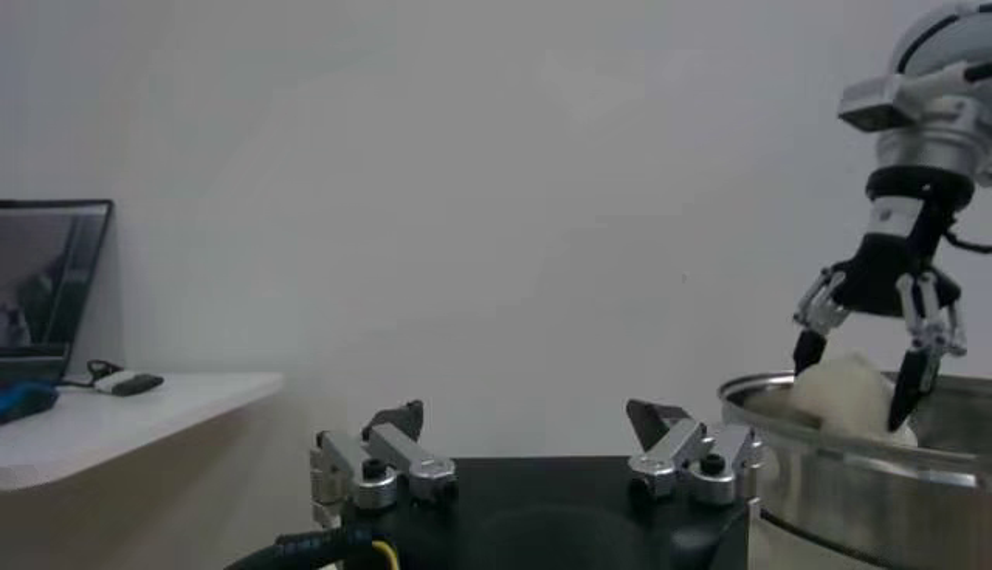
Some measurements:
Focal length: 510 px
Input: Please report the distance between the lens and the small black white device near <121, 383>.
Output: ~0.528 m
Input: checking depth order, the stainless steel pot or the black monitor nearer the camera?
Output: the stainless steel pot
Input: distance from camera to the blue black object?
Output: ~0.426 m
